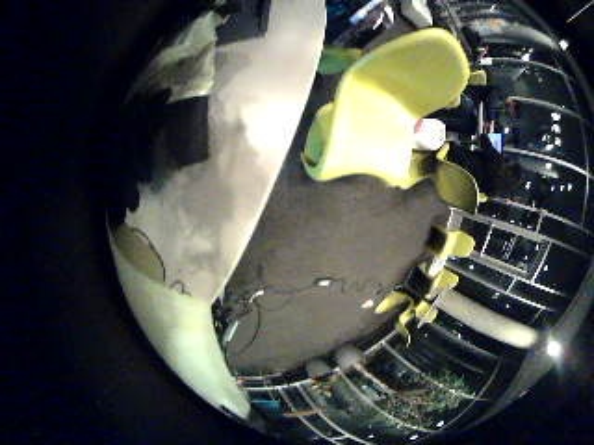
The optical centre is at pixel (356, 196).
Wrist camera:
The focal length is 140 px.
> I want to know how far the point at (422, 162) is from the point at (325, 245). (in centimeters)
127.3cm
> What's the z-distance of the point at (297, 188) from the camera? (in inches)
35.3in
